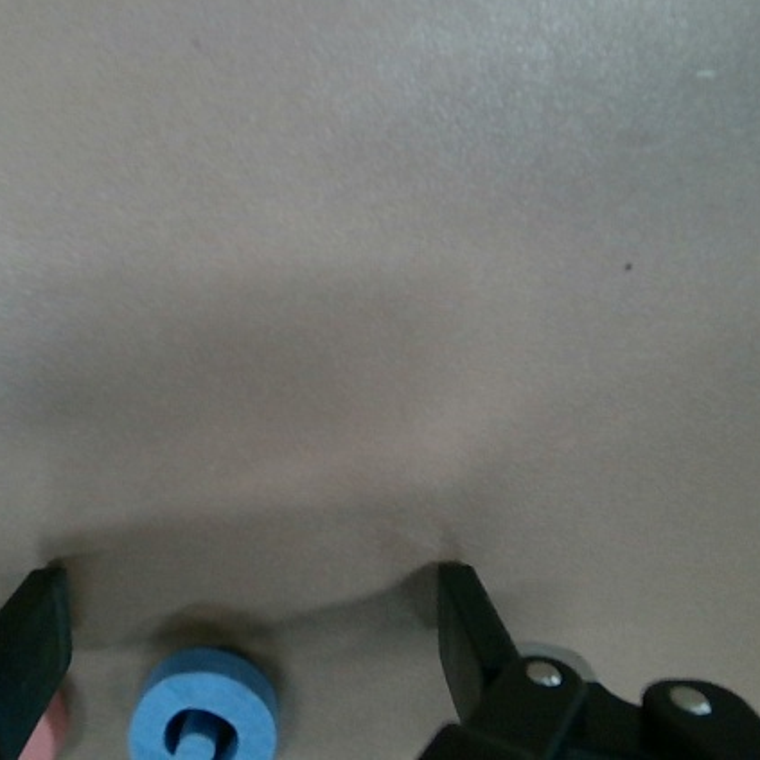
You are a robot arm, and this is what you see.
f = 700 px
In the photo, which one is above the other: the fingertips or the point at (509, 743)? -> the fingertips
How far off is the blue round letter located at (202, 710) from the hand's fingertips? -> 28 millimetres
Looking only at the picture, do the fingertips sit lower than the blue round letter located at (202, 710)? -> no
